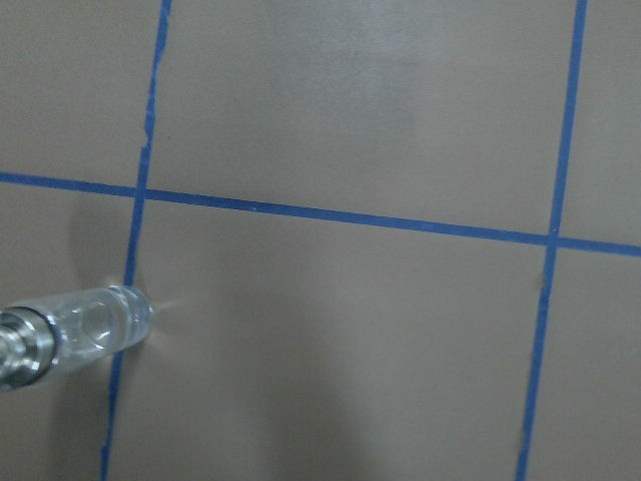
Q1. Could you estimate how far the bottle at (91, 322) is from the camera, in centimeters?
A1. 37.1 centimeters

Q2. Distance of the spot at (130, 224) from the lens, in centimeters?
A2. 45.3 centimeters

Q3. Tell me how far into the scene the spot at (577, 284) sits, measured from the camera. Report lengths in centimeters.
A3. 44.6 centimeters

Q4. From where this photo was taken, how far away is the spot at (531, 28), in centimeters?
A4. 44.7 centimeters

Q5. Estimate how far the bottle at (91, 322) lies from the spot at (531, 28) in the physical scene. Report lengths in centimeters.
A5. 47.8 centimeters

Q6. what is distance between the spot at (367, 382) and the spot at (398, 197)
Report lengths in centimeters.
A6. 18.1 centimeters

